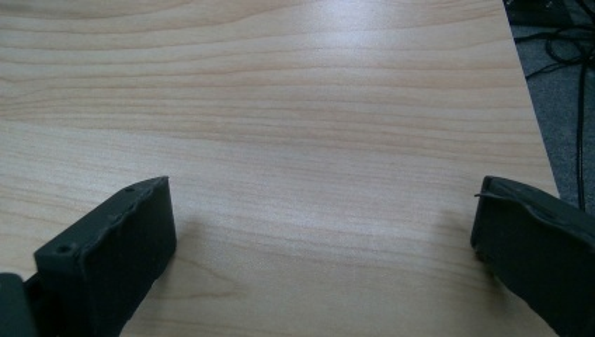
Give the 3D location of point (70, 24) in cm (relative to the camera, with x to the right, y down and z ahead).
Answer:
(-10.8, -6.9, 14.5)

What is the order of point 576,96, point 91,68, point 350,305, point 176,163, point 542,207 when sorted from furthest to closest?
1. point 576,96
2. point 91,68
3. point 176,163
4. point 350,305
5. point 542,207

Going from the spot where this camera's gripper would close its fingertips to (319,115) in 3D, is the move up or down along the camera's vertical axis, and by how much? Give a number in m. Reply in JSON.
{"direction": "up", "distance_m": 0.027}

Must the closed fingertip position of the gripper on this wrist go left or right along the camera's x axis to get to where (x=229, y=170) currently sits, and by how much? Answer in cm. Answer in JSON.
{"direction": "left", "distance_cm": 3.3}

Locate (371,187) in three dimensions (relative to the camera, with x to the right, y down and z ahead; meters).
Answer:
(0.026, 0.007, 0.109)

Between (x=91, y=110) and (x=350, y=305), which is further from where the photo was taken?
(x=91, y=110)

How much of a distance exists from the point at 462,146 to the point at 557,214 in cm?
5.5

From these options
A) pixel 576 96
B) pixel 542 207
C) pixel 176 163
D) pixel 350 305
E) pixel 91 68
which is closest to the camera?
pixel 542 207

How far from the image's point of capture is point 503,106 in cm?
12.4

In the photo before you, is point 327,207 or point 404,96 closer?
point 327,207

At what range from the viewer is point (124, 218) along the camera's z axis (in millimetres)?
64

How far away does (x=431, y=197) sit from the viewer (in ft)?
0.351

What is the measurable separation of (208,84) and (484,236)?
11.3 centimetres

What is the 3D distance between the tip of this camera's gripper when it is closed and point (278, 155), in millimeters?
20

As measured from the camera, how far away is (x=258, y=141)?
0.117m

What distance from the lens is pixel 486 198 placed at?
8.0 centimetres

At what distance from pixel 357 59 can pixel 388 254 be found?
8.4 cm

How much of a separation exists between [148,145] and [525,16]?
163.9cm

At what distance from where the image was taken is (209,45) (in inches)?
5.47

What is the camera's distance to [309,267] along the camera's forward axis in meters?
0.097

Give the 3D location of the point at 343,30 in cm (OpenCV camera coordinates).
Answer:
(2.2, -6.5, 14.3)

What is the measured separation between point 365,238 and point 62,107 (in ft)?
0.426

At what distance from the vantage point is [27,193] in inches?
4.23

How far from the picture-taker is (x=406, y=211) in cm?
10.5

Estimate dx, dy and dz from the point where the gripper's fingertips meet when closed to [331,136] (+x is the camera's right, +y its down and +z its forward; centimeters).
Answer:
(0.5, -1.9, 0.5)

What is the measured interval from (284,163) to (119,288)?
65 mm

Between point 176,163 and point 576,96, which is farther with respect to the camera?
point 576,96
